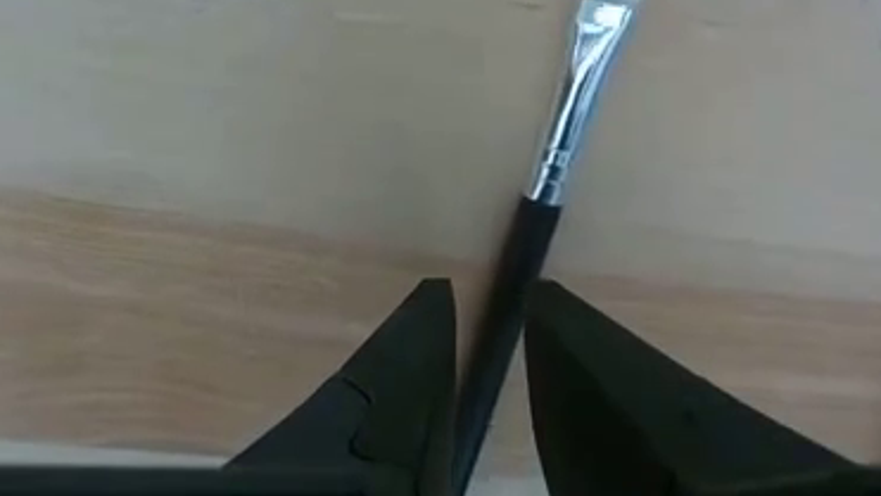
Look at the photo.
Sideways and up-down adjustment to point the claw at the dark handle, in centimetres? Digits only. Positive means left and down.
-0.7, -0.6

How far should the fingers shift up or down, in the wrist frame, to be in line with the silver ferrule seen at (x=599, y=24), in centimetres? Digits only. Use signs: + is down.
-3.6

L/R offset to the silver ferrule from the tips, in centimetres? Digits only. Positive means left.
-1.7

